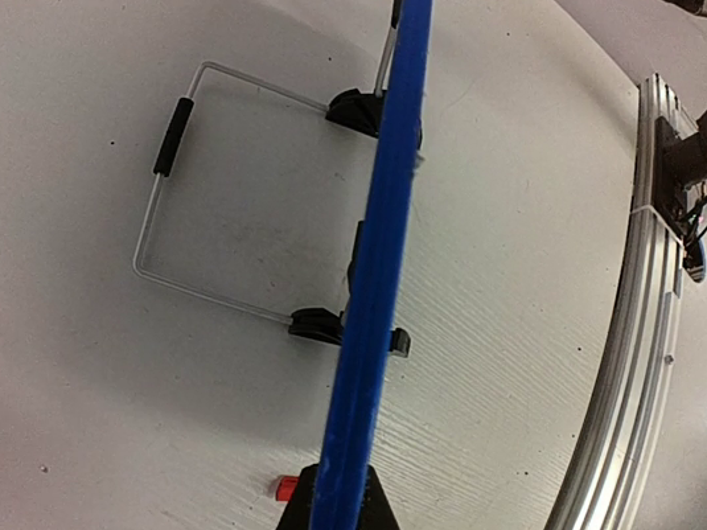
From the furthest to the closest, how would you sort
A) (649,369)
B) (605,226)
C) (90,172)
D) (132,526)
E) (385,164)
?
(605,226)
(649,369)
(90,172)
(132,526)
(385,164)

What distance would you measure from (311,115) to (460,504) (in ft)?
0.966

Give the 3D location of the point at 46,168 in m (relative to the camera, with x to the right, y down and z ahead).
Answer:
(-0.187, -0.058, 0.226)

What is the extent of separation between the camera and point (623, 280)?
0.417 meters

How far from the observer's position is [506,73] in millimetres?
426

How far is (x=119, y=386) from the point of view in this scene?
0.216 meters

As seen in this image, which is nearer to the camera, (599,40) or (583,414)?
(583,414)

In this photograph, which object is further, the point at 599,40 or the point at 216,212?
the point at 599,40

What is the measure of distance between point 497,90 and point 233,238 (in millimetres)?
304

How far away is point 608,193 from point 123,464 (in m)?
0.510

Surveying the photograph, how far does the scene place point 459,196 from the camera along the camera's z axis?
0.347 m

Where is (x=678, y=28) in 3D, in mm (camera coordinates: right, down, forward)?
(505, -358, 501)

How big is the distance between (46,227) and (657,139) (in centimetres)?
68.1

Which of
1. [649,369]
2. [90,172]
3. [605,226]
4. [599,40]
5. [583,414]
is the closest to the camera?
[90,172]

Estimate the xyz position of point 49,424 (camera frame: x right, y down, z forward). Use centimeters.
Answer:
(-16.2, 8.7, 19.3)

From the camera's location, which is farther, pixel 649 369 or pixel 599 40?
pixel 599 40

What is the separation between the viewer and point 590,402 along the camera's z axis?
1.158ft

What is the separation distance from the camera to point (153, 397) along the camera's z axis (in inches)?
8.74

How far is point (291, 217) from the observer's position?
28.4 centimetres

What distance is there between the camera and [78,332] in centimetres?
21.4

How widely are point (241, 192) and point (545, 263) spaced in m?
0.259

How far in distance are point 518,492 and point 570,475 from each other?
63 millimetres

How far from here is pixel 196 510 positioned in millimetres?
213
